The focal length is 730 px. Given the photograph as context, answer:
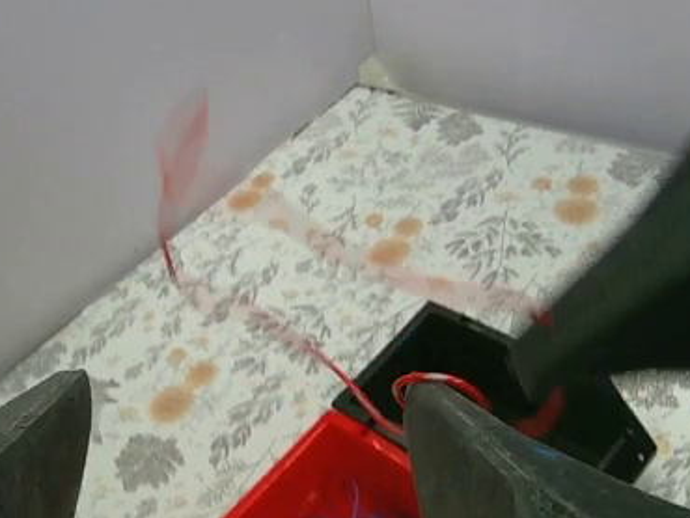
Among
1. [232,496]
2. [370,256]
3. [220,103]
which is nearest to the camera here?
[232,496]

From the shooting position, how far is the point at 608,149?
80.4cm

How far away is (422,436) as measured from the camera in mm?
132

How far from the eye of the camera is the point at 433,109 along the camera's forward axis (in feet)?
3.03

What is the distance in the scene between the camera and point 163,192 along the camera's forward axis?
79.8 cm

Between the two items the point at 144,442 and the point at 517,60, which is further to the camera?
the point at 517,60

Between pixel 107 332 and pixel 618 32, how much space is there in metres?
0.60

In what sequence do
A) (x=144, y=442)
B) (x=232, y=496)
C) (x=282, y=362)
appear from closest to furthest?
(x=232, y=496), (x=144, y=442), (x=282, y=362)

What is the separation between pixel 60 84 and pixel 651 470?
1.898 feet

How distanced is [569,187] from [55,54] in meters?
0.51

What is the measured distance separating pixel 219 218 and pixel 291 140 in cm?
16.0

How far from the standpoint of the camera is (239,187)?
2.856 feet

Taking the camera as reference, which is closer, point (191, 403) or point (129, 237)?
point (191, 403)

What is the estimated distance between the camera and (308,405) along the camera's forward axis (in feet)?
2.01

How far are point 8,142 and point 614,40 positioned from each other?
603 mm

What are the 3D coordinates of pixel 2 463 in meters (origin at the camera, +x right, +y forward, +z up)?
(-0.045, 0.091, -0.027)

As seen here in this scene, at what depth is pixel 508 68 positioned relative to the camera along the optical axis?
896 millimetres

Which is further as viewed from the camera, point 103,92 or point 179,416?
point 103,92

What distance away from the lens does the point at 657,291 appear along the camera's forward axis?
162 millimetres

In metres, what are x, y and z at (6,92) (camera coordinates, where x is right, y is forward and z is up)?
(-0.294, 0.612, 0.146)

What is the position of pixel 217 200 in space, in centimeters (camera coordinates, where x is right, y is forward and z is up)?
(-15.3, 86.8, 7.0)

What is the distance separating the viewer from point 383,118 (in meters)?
0.93

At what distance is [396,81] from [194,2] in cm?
36.4
